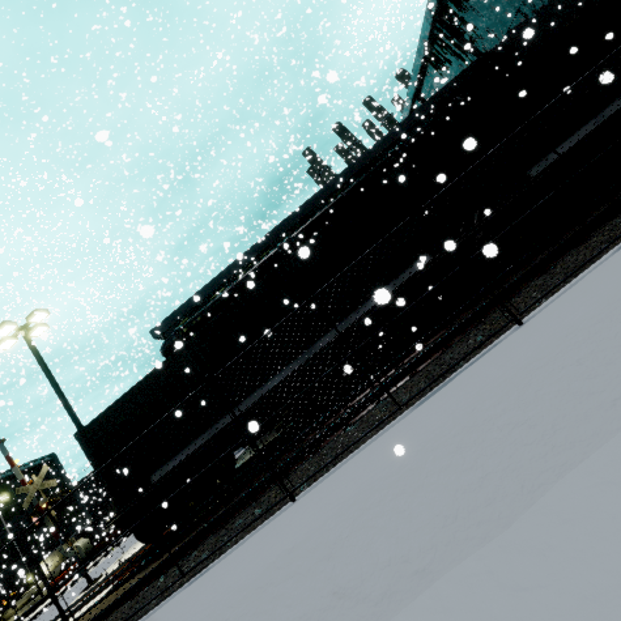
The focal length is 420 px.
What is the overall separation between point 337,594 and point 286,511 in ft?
8.70

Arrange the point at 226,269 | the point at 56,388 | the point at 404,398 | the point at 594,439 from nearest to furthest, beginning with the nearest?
the point at 594,439 < the point at 404,398 < the point at 56,388 < the point at 226,269

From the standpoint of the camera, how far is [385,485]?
4.38 meters

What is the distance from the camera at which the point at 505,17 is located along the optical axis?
1015 inches

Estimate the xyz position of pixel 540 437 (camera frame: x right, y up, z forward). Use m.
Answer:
(1.79, -0.98, 3.65)

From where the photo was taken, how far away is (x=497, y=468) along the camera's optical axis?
3.66 m

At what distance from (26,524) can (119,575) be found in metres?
49.7

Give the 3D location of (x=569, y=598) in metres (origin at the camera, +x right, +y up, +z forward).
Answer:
(0.87, -0.98, 1.64)

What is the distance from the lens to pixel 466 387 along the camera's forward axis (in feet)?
17.9

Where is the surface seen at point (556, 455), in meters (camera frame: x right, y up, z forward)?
(1.79, -1.05, 3.43)

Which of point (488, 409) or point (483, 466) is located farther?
point (488, 409)

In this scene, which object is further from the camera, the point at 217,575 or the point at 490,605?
the point at 217,575

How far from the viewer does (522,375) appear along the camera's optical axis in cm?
440

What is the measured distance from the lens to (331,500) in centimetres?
515

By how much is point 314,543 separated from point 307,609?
65 centimetres

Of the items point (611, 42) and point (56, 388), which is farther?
point (56, 388)

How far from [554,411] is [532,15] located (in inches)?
1155

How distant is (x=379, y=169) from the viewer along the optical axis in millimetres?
28491

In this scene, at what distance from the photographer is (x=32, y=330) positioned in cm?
1676

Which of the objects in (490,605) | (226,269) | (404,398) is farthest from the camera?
(226,269)

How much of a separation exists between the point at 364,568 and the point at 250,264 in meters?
27.9

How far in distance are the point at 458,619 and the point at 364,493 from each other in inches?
108

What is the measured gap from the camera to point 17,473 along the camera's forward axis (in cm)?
1767
